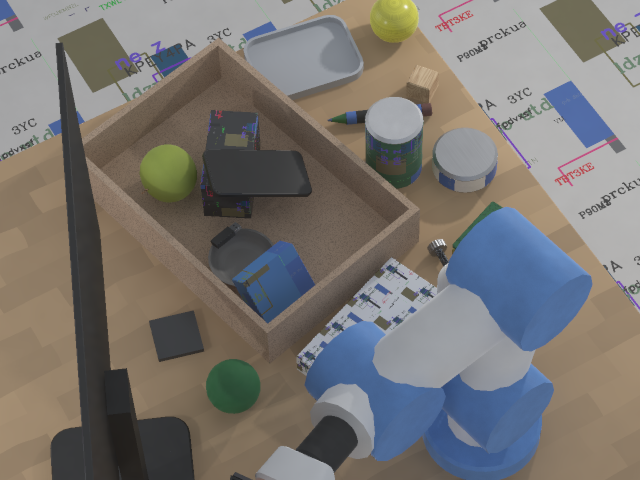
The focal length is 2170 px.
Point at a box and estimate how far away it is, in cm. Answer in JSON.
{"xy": [273, 281], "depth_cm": 268.5}
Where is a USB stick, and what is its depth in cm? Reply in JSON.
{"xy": [225, 235], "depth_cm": 275.2}
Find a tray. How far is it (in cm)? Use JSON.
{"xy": [306, 56], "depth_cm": 294.4}
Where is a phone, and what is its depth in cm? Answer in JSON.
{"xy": [256, 173], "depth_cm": 274.8}
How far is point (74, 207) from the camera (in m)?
2.204
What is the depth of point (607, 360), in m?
2.681
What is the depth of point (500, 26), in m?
3.748
